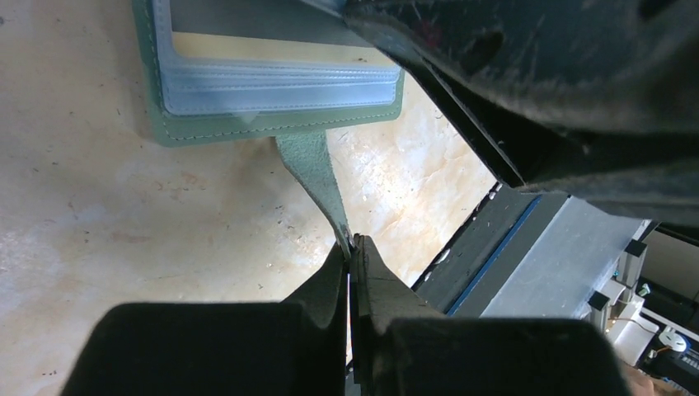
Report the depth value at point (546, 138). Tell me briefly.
I'd estimate 7.9 cm.
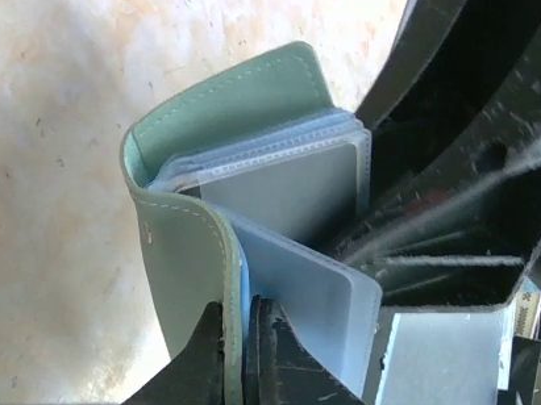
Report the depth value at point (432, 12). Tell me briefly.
I'd estimate 17.2 cm.
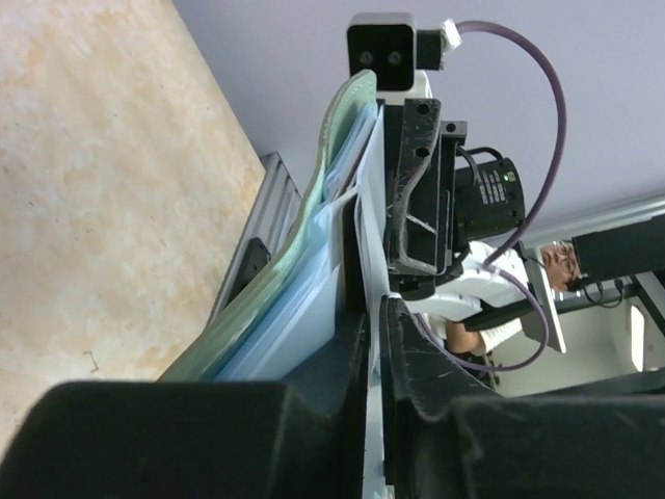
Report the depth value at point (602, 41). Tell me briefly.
I'd estimate 57.9 cm.
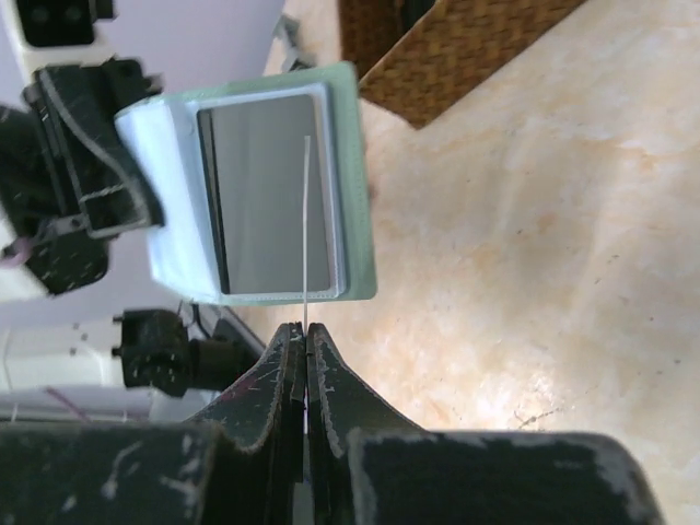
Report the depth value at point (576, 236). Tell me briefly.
I'd estimate 28.2 cm.
